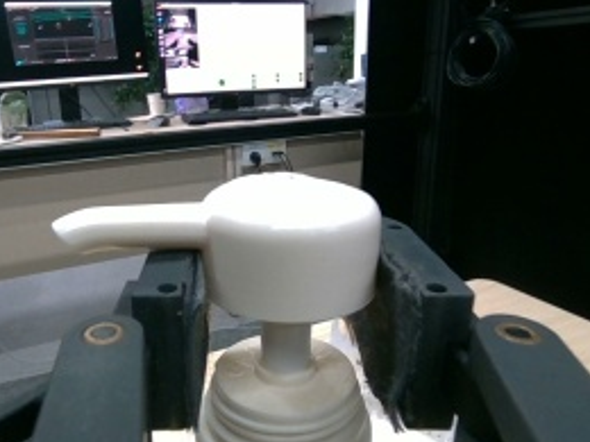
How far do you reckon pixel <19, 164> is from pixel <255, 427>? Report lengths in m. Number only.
1.06
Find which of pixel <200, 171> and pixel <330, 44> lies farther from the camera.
pixel <330, 44>
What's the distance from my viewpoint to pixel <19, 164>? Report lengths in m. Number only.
0.97
